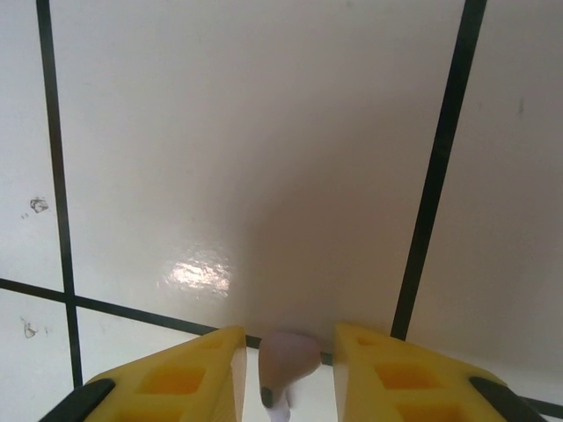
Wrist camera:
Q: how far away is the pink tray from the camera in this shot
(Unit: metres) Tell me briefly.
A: I can't tell, because I don't see any pink tray.
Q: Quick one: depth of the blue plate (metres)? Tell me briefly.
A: I can't find the blue plate in this picture.
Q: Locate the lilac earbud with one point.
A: 290,362
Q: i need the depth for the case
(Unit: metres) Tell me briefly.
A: No case in view, so I can't say.
